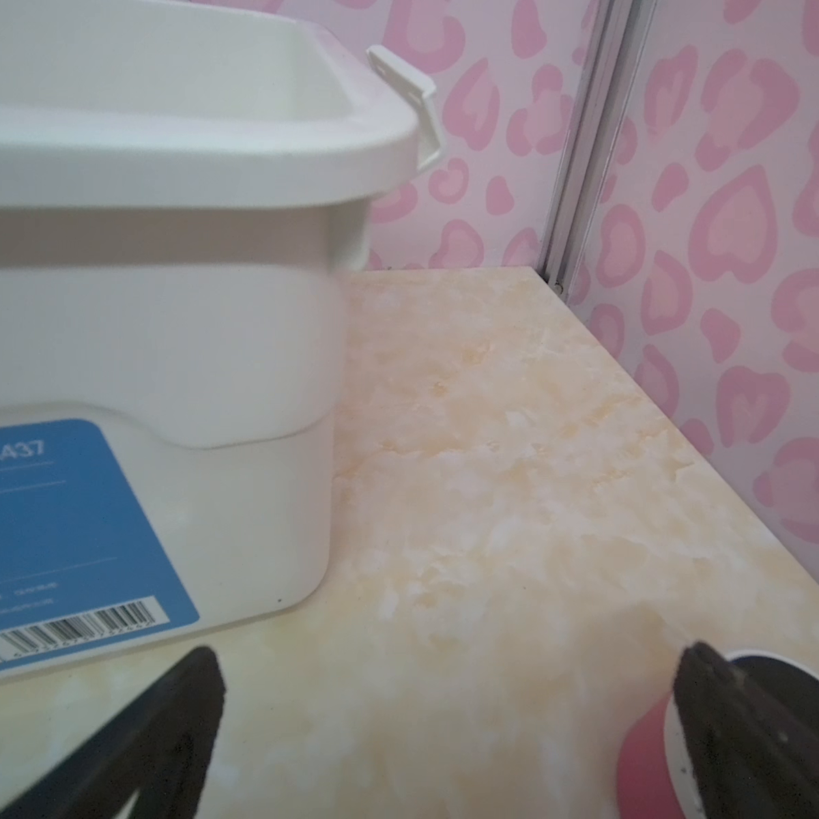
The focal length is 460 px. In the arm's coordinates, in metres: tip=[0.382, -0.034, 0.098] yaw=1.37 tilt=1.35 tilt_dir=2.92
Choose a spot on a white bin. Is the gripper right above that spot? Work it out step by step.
White bin: at (88, 183)
Spot straight below the gripper: (415, 801)
Error right in the image ≈ -0.054 m
Error up in the image ≈ 0.025 m
Image right, in the arm's axes = (cos(yaw), sin(yaw)) = (cos(1.37), sin(1.37)) = (0.199, 0.980)
Image up, in the arm's axes = (-sin(yaw), cos(yaw)) = (-0.980, 0.199)
Move = error right × image right + error up × image up = -0.054 × (0.199, 0.980) + 0.025 × (-0.980, 0.199) = (-0.035, -0.048) m
Target = tip + move = (0.382, -0.034) + (-0.035, -0.048) = (0.347, -0.082) m
Length of the move = √((-0.035)² + (-0.048)²) = 0.059 m
Lined up (within 0.02 m)? 0.059 ≥ 0.02, so no
